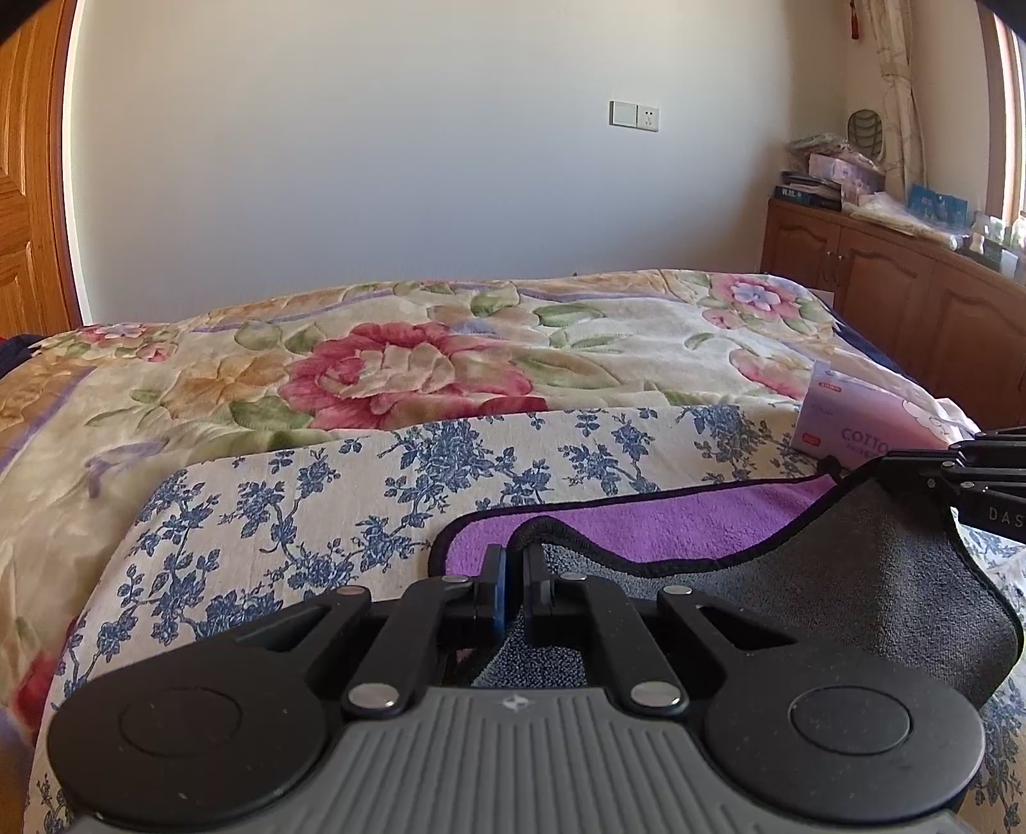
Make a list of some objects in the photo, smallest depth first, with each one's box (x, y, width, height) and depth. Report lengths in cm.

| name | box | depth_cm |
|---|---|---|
| floral bedspread | [24, 399, 1000, 435] | 23.2 |
| pink tissue pack | [791, 362, 181, 107] | 29.5 |
| floral bedspread | [0, 271, 888, 468] | 46.6 |
| wooden door | [835, 228, 99, 149] | 101.7 |
| pink tissue pack | [809, 153, 76, 52] | 110.0 |
| white wall socket | [610, 101, 49, 31] | 120.8 |
| wooden door | [761, 202, 80, 90] | 132.8 |
| book | [774, 185, 67, 27] | 132.9 |

